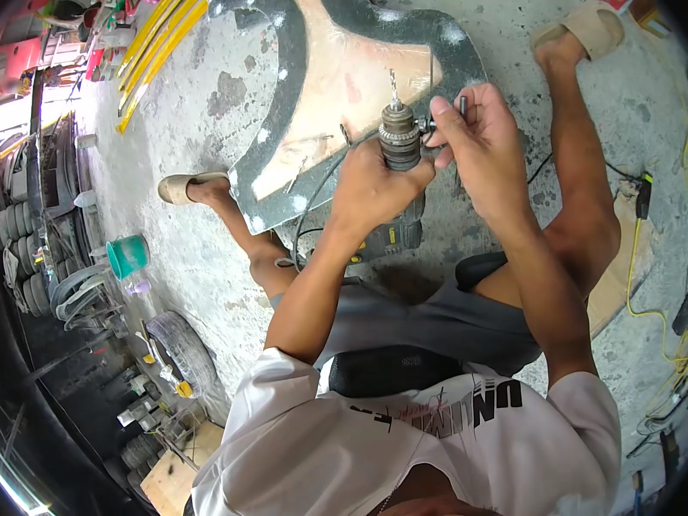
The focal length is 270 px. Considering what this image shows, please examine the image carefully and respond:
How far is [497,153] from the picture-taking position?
17.3 cm

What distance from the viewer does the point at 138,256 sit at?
1279mm

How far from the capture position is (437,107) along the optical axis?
0.198 metres

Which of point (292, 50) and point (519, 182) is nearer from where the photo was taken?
point (519, 182)

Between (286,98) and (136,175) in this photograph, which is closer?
(286,98)

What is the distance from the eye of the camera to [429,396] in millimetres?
318

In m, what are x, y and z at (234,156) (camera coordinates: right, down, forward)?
(-0.377, -0.353, 0.811)

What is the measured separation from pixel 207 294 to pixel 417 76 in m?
1.222

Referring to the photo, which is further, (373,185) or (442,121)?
(373,185)

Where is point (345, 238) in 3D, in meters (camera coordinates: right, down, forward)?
(0.001, -0.020, 0.274)

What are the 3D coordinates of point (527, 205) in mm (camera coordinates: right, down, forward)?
(156, -43, 181)

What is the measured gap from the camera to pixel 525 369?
616 millimetres

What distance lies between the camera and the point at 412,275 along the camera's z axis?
0.711 meters

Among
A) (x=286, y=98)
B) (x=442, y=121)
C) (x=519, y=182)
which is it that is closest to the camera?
(x=519, y=182)

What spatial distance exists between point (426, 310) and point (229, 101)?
0.894 meters

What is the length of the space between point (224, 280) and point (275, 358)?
33.90 inches

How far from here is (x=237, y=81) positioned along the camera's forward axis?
2.320 ft

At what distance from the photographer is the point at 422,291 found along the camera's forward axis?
723mm

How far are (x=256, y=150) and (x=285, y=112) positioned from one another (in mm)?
117

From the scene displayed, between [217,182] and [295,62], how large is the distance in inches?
19.45

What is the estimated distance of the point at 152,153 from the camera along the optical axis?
3.341 feet

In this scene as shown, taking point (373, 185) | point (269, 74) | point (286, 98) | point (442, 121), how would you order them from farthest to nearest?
point (269, 74)
point (286, 98)
point (373, 185)
point (442, 121)

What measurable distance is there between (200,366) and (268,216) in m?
1.170
